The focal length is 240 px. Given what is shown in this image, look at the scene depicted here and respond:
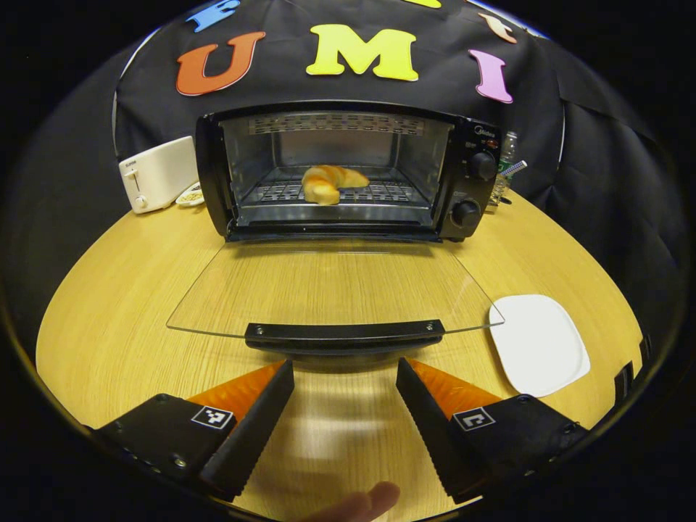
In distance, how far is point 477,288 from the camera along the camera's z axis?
0.232 m

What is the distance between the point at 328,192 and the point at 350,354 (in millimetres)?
183

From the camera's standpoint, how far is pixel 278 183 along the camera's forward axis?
0.347 m

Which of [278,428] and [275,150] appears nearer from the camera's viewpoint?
[278,428]

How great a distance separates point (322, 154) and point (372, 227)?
239 millimetres

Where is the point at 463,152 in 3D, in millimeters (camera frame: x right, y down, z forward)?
(123, -133, 201)

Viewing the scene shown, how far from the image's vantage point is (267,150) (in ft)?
1.134

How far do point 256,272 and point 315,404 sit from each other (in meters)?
0.168

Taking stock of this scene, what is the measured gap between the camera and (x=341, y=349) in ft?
0.480

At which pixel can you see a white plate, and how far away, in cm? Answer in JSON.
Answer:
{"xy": [539, 341], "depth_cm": 16.1}

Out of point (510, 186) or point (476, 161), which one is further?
point (510, 186)

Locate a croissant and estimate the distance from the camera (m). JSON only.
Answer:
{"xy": [330, 183], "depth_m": 0.248}

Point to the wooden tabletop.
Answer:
(114,289)

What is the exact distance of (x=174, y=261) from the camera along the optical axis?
10.00 inches

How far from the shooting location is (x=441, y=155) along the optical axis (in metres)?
0.221

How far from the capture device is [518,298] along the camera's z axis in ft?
0.694

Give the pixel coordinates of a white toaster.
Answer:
[156,172]

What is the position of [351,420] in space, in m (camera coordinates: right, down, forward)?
(0.002, 0.127, 0.126)

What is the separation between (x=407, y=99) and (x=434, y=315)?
0.688 metres

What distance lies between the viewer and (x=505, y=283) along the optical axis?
240 millimetres

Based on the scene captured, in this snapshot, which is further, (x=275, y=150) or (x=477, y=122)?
(x=275, y=150)
